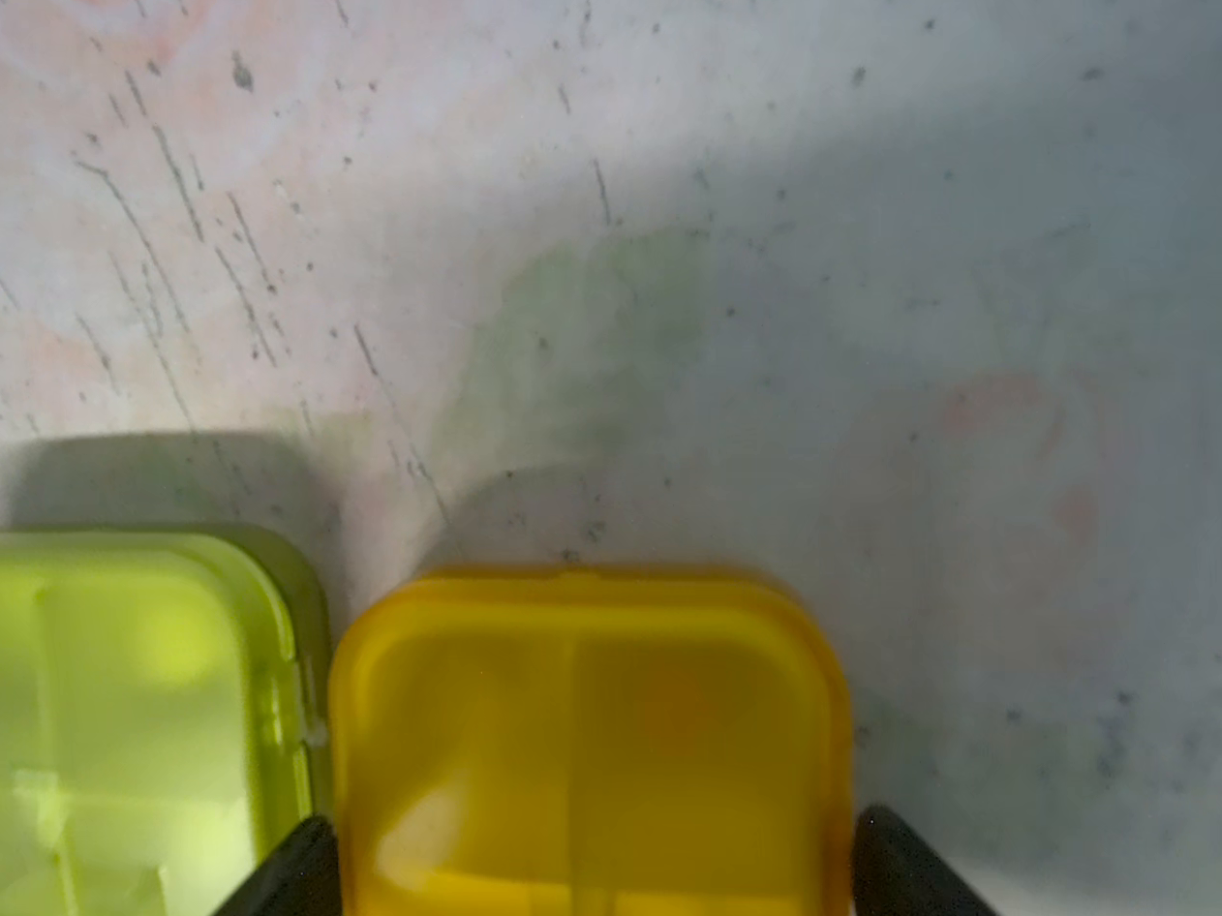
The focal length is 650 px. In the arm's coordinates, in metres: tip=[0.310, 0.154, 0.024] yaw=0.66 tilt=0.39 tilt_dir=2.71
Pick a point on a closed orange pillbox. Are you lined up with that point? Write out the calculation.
Closed orange pillbox: at (588, 773)
Spot straight below the gripper: (582, 838)
Offset right in the picture: about 0.002 m
Offset up in the picture: about 0.016 m
Picture right, in the arm's axes = (cos(yaw), sin(yaw)) = (cos(0.66), sin(0.66)) = (0.790, 0.613)
Picture up, in the arm's axes = (-sin(yaw), cos(yaw)) = (-0.613, 0.790)
Move = offset right * picture right + offset up * picture up = 0.002 * (0.790, 0.613) + 0.016 * (-0.613, 0.790) = (-0.008, 0.014) m
New position = tip + move = (0.310, 0.154) + (-0.008, 0.014) = (0.302, 0.168) m
Distance to move = sqrt((-0.008)^2 + 0.014^2) = 0.016 m
Lined up (within 0.02 m)? 0.016 < 0.02, so yes
